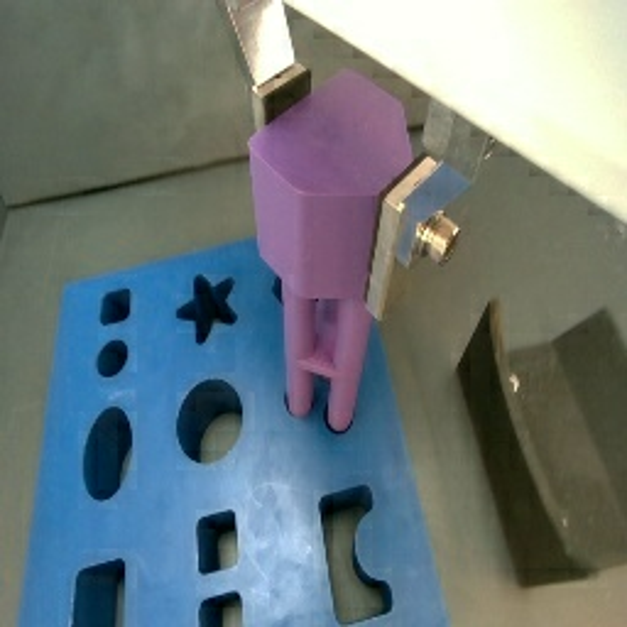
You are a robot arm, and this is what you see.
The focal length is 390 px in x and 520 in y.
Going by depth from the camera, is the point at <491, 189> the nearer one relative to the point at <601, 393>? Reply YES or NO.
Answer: NO.
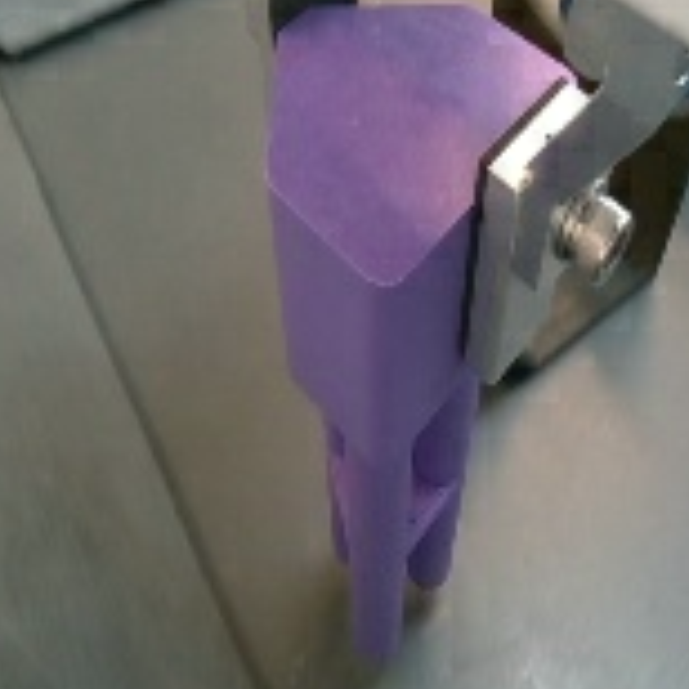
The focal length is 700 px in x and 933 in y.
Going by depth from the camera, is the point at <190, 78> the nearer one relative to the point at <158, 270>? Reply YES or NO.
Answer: NO.
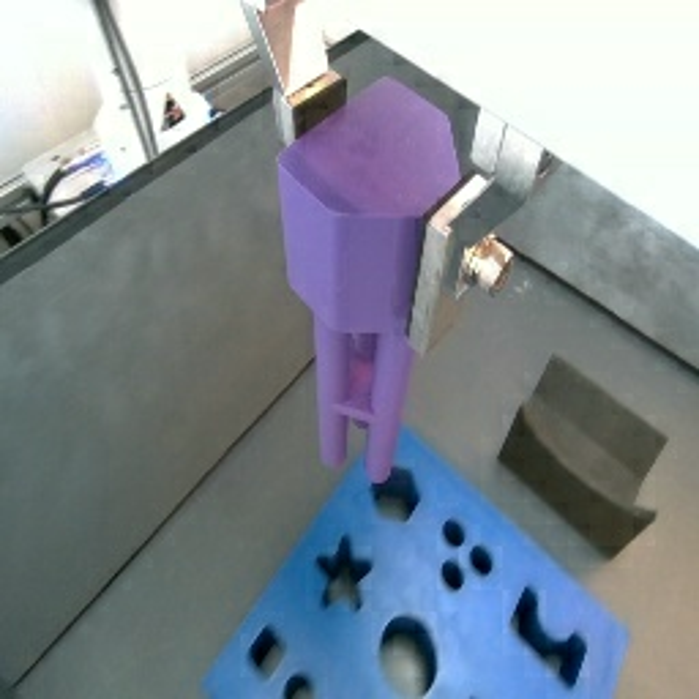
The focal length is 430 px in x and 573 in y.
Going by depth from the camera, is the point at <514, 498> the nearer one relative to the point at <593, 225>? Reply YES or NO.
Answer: YES.
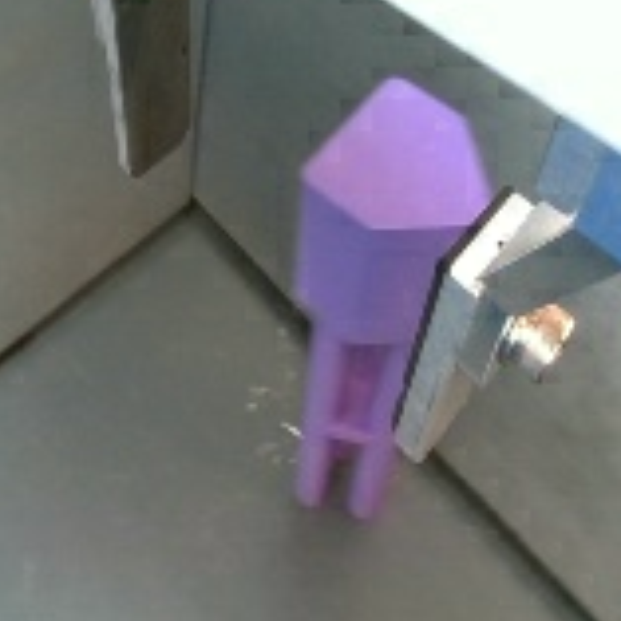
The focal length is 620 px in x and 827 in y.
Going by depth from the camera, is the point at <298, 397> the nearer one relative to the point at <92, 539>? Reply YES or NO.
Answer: NO.
